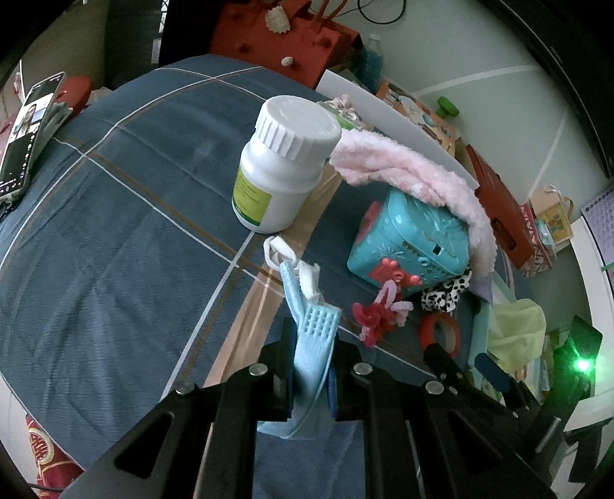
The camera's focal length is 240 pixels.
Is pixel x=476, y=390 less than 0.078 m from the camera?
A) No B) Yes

A

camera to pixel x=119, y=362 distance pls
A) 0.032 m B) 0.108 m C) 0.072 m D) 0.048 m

B

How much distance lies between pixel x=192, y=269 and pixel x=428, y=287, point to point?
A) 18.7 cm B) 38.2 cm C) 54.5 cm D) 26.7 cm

A

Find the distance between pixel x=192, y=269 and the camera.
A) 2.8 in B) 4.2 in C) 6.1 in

C

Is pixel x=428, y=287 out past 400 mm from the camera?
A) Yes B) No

B

